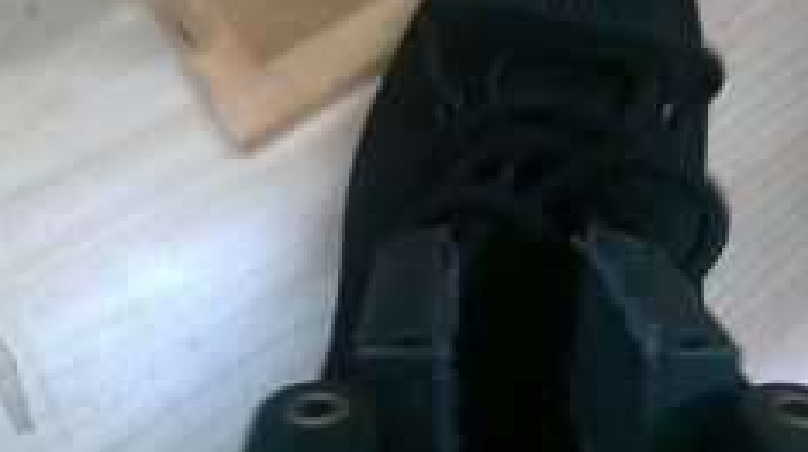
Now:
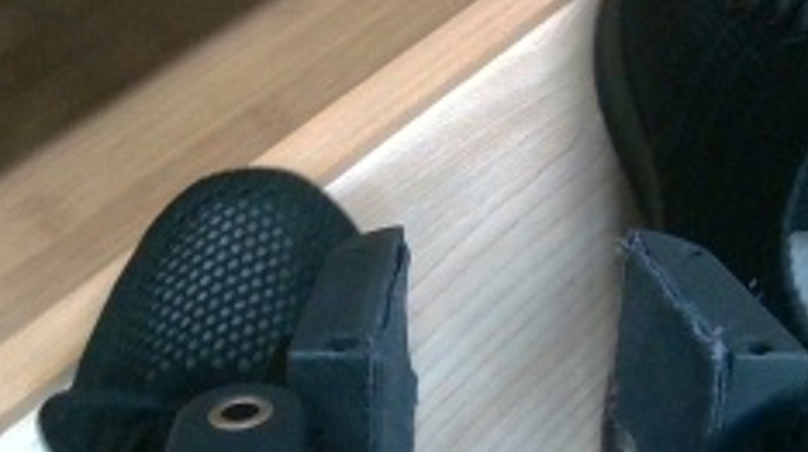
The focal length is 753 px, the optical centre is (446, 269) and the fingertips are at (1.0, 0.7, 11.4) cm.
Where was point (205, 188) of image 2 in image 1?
out of view
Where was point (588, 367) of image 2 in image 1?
out of view
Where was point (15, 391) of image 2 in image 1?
[318, 84]
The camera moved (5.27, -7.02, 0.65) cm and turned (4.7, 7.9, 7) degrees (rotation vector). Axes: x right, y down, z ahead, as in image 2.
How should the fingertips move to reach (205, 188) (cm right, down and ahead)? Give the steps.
Match in image 1: out of view, so can't triangulate
Depth by eye ~ 21.6 cm
Right of the camera = (x - centre x) * depth / focal length = (205 - 446) * 21.6 / 753 = -6.9 cm
Down from the camera = (y - centre y) * depth / focal length = (188 - 269) * 21.6 / 753 = -2.3 cm
Offset = (right, down, depth) - fingertips = (-6.9, -2.3, 21.6) - (1.0, 0.7, 11.4) = (-7.9, -3.0, 10.2) cm
Is that point where the fingertips would close? no
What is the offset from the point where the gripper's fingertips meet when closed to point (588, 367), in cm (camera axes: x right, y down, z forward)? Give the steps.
Match in image 1: out of view, so can't triangulate
Depth by eye ~ 25.2 cm
Right of the camera = (x - centre x) * depth / focal length = (588 - 446) * 25.2 / 753 = 4.8 cm
Down from the camera = (y - centre y) * depth / focal length = (367 - 269) * 25.2 / 753 = 3.3 cm
Offset = (right, down, depth) - fingertips = (4.8, 3.3, 25.2) - (1.0, 0.7, 11.4) = (3.8, 2.6, 13.8) cm
Is that point where the fingertips would close? no
